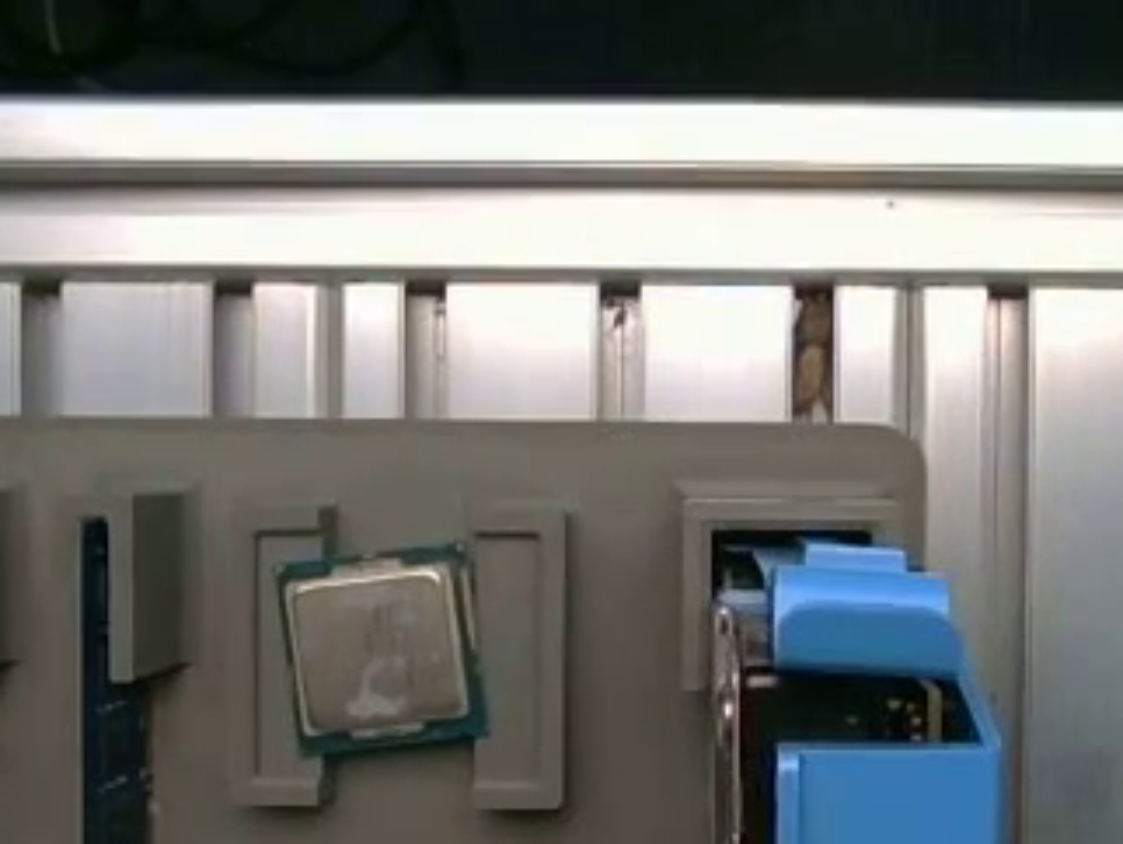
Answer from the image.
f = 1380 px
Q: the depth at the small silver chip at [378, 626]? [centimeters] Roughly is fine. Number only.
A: 26
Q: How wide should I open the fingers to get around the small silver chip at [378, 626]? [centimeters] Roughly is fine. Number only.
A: 3
